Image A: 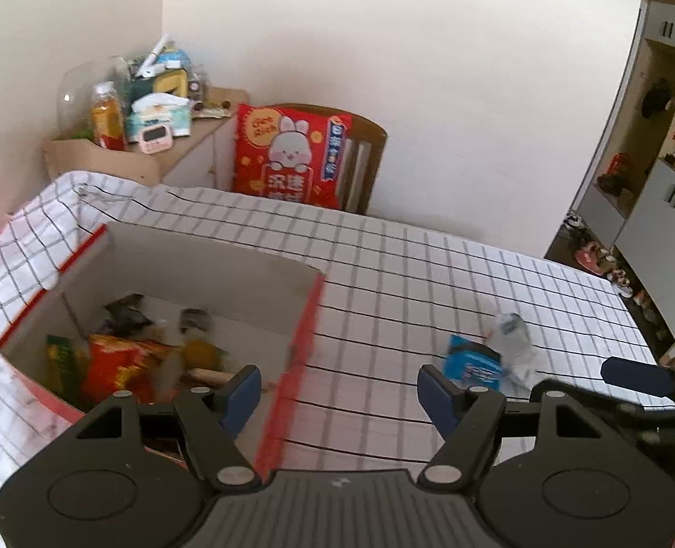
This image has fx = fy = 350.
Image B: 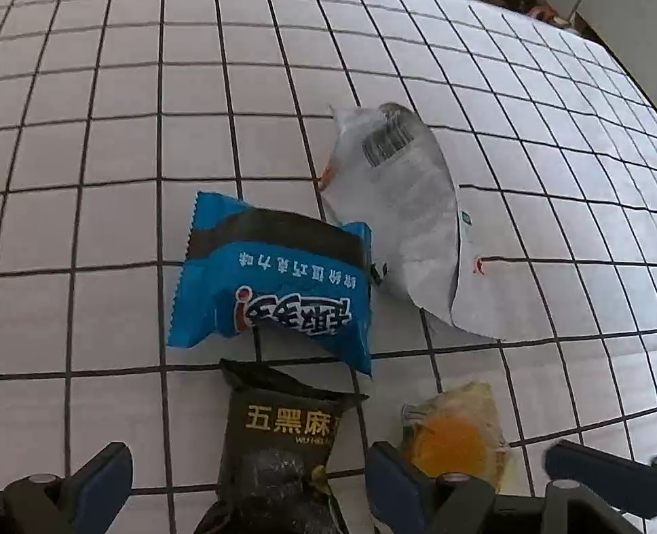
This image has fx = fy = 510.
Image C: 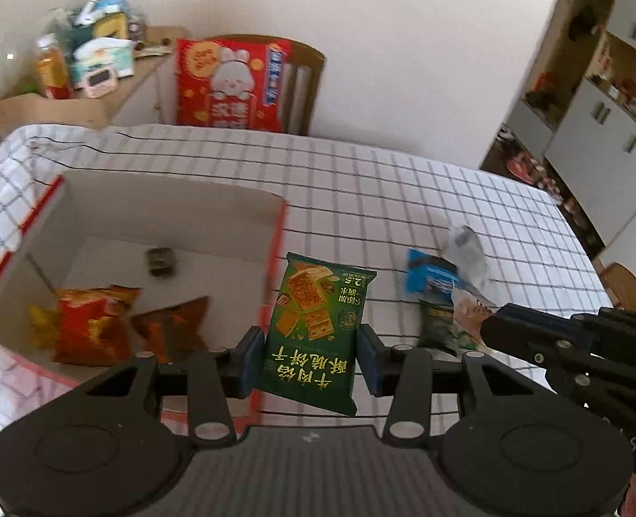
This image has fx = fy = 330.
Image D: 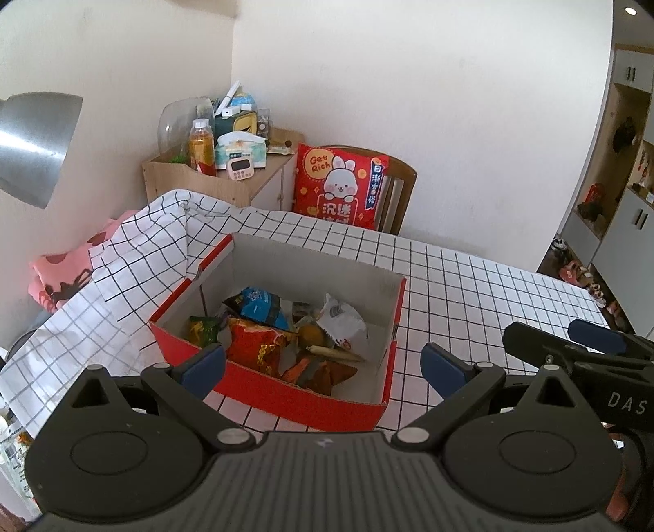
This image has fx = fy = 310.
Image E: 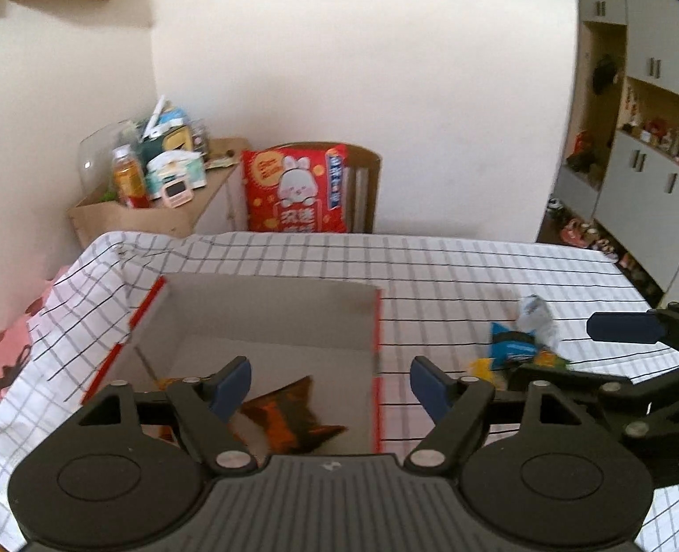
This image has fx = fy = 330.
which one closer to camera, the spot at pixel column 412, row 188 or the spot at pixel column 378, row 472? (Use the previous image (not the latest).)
The spot at pixel column 378, row 472 is nearer the lens.

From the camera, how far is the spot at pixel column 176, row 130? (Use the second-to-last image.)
It's 0.673 metres away.

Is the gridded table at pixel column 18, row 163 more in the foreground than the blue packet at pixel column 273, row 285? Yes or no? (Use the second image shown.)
no

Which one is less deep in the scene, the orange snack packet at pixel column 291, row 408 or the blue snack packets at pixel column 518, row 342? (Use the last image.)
Closer: the orange snack packet

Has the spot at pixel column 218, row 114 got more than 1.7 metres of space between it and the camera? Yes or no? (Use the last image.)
no

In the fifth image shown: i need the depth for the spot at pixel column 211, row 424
I'd estimate 0.070 metres.

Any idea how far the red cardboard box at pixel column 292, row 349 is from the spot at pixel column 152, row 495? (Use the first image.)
Just about 0.226 metres.

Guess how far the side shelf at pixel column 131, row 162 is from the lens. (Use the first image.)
0.583 metres or so.

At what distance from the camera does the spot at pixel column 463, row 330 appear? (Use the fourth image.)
Its depth is about 0.491 metres.

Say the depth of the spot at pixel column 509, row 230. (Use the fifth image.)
About 1.320 metres from the camera.

